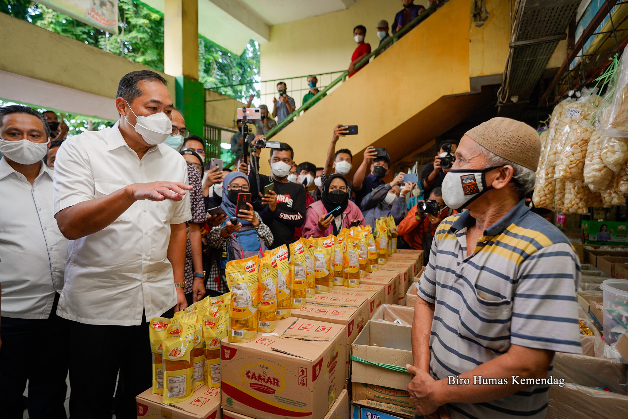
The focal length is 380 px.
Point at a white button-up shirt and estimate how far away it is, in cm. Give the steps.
Location: (125, 242)
Edge pixels: (116, 123), (120, 325)
Apparent size = sqrt((120 - 116)^2 + (325 - 123)^2) = 202 px
Real size: about 63.8 cm
Depth = focal length * real size / apparent size = 380 * 63.8 / 202 = 120.0 cm
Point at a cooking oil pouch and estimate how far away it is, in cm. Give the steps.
Location: (179, 358)
Edge pixels: (174, 402), (183, 314)
Apparent size = sqrt((183 - 174)^2 + (402 - 314)^2) = 88 px
Real size: about 25.5 cm
Depth = focal length * real size / apparent size = 380 * 25.5 / 88 = 110.1 cm
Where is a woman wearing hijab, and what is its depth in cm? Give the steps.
Location: (240, 232)
Edge pixels: (227, 291), (242, 172)
Apparent size = sqrt((242 - 227)^2 + (291 - 172)^2) = 120 px
Real size: about 63.3 cm
Depth = focal length * real size / apparent size = 380 * 63.3 / 120 = 200.4 cm
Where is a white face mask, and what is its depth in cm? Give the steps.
Location: (464, 186)
Edge pixels: (442, 199), (501, 166)
Apparent size = sqrt((501 - 442)^2 + (199 - 166)^2) = 68 px
Real size: about 18.0 cm
Depth = focal length * real size / apparent size = 380 * 18.0 / 68 = 100.6 cm
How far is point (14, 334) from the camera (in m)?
1.35
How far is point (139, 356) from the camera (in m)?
1.30
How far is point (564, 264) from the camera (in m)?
0.86
